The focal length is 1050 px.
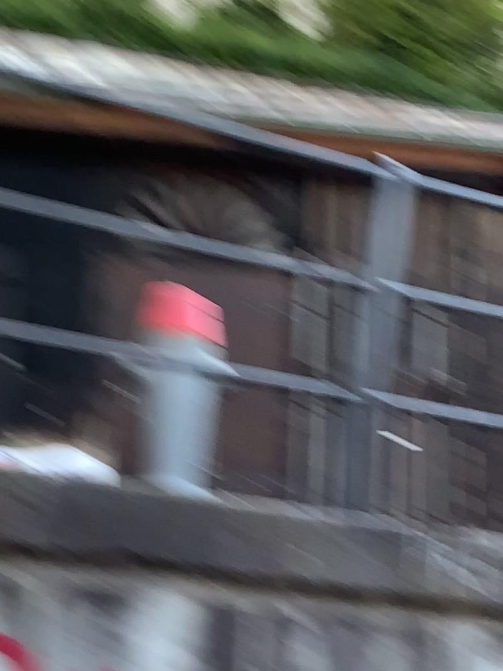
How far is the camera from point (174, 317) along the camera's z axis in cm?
347

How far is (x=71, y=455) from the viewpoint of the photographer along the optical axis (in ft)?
7.56

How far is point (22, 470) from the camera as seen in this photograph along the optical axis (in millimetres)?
2171

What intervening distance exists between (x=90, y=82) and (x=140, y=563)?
1.16m

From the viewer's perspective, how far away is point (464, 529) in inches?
101

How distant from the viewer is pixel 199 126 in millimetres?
2720

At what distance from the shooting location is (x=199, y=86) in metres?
2.70

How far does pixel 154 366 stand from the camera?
329 centimetres

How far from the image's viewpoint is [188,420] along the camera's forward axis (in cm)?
339

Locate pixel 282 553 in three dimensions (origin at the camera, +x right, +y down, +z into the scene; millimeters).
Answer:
(69, 489, 2315)

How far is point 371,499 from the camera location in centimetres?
264

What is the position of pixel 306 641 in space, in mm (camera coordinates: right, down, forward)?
(126, 701, 2340)

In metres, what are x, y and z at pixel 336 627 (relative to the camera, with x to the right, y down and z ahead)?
(0.20, 0.68, 2.37)
